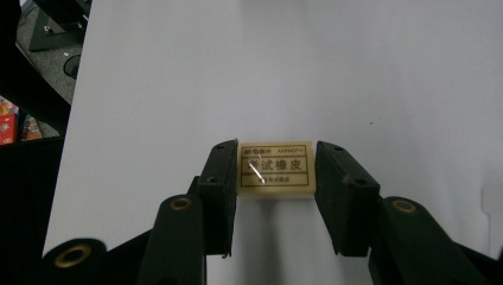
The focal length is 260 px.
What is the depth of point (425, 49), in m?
0.138
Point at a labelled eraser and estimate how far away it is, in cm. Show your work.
Pixel: (274, 163)
Opposite edges: (275, 143), (275, 197)
Apparent size = 197 − 143 = 54 px
Real size ≈ 2.0 cm
Distance = focal length × real size ÷ apparent size = 260 × 2.0 ÷ 54 = 9.6 cm
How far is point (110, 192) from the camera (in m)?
0.128
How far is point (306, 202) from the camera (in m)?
0.117
